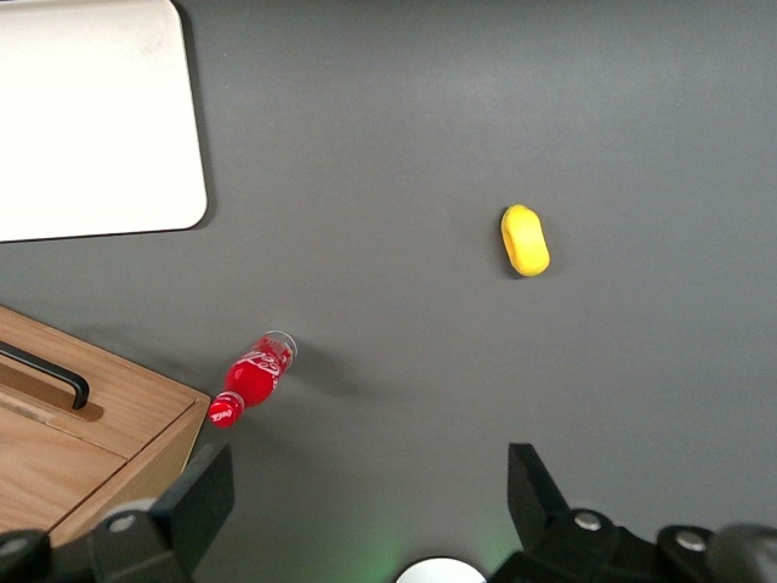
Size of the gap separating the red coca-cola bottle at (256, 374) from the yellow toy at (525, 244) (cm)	28.4 cm
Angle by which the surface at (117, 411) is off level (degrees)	87 degrees
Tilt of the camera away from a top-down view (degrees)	11 degrees
